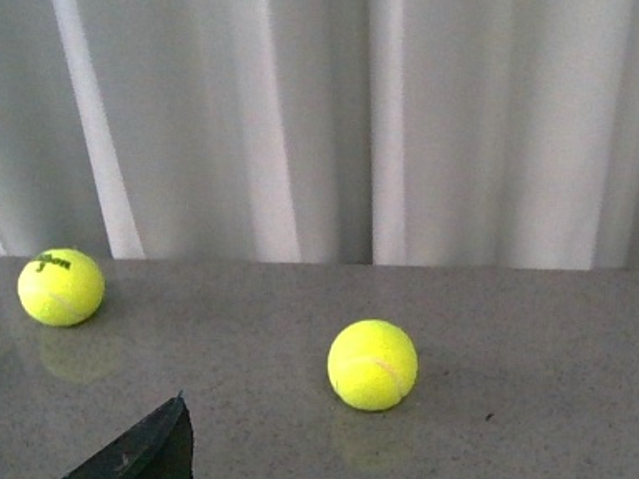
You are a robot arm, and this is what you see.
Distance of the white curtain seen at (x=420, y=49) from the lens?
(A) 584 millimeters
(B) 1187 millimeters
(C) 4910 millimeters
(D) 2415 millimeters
A
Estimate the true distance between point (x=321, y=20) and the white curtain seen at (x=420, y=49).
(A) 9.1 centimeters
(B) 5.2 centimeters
A
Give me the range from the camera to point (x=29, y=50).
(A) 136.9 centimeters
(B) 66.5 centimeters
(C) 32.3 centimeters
B
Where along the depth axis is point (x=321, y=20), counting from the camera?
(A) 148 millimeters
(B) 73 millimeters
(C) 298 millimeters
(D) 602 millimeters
D
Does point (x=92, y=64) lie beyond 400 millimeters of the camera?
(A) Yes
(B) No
A
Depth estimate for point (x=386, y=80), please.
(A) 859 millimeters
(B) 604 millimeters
B
